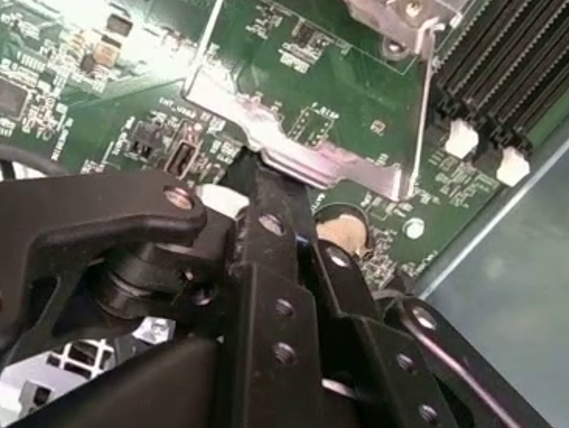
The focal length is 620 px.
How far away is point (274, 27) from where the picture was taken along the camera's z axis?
185mm

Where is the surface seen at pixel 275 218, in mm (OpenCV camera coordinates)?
(-2, 1, 127)

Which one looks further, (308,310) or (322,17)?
(322,17)

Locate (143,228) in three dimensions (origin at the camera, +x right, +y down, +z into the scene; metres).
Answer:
(-0.024, 0.002, 0.102)

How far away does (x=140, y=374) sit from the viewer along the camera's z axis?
0.075m

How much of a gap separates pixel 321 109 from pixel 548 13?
7.1 cm

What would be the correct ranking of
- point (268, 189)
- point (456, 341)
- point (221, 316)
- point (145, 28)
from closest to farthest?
1. point (221, 316)
2. point (456, 341)
3. point (268, 189)
4. point (145, 28)

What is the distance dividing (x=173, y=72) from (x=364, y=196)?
0.260 feet

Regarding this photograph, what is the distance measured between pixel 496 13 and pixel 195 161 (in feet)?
0.338

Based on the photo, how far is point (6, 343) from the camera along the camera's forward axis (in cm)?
6.6

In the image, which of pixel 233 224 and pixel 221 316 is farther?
pixel 233 224

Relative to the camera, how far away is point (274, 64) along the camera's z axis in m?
0.192

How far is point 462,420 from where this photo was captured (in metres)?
0.109

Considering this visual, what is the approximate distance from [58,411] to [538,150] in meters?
0.188

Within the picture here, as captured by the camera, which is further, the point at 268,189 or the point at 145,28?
the point at 145,28

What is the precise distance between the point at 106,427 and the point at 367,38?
5.99 inches

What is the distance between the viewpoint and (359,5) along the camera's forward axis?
0.593ft

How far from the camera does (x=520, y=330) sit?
23.2 centimetres

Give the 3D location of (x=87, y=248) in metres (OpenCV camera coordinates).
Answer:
(-0.030, 0.005, 0.093)

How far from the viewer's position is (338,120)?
0.204m

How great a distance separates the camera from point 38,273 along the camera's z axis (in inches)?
3.31

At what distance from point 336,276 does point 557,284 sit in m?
0.126

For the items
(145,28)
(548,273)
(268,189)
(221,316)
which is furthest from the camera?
(548,273)
